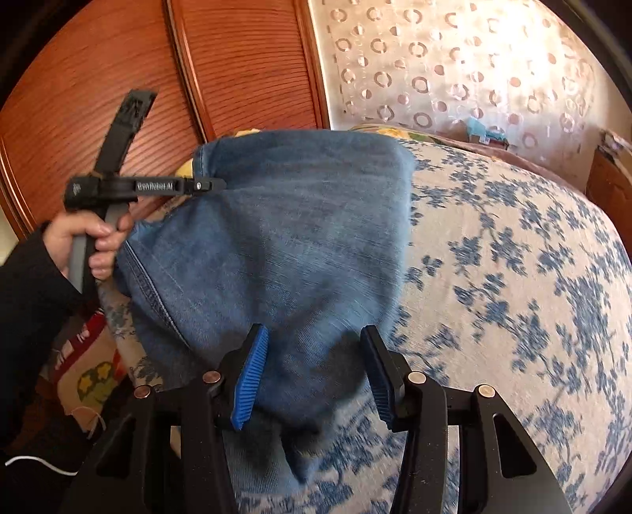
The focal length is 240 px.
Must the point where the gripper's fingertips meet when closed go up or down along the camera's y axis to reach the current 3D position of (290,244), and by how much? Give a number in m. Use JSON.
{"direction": "up", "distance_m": 0.053}

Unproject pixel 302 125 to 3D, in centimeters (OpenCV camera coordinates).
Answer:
(-5.4, -71.4, 106.1)

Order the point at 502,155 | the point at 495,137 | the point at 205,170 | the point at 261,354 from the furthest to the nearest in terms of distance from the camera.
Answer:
the point at 495,137 → the point at 502,155 → the point at 205,170 → the point at 261,354

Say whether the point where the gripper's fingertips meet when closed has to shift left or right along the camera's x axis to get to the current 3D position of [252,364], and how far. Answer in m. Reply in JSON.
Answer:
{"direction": "left", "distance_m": 0.025}

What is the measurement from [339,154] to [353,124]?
209.3 centimetres

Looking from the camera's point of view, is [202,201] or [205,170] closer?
[202,201]

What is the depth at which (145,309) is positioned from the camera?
0.136 meters

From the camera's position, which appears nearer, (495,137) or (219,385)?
(219,385)

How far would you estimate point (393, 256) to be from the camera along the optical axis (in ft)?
0.492

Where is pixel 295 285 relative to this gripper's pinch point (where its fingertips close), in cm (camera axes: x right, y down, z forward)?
(-1.2, -2.7, 1.0)

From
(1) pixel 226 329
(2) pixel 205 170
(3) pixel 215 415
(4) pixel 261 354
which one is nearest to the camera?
(3) pixel 215 415

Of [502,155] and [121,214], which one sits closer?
[121,214]

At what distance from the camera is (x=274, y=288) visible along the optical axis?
5.52 inches

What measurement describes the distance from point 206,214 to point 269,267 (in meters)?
0.099

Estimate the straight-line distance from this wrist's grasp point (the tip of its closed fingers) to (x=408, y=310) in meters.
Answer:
0.062

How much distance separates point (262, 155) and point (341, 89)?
2.066 meters

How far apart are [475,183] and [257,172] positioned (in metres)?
0.247

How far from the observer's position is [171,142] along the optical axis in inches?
24.53

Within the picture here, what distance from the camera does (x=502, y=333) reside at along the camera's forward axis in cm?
11.8

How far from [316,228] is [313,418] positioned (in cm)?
11.7

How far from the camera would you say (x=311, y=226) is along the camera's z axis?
165 millimetres

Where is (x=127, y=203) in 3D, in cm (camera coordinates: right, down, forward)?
(-17.4, -6.2, 17.3)

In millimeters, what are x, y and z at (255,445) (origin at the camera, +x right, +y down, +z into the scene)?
(-27, 81, 90)

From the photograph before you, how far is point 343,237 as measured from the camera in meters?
0.158

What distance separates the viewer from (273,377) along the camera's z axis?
10.6cm

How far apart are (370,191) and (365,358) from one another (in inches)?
5.04

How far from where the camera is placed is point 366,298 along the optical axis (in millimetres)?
135
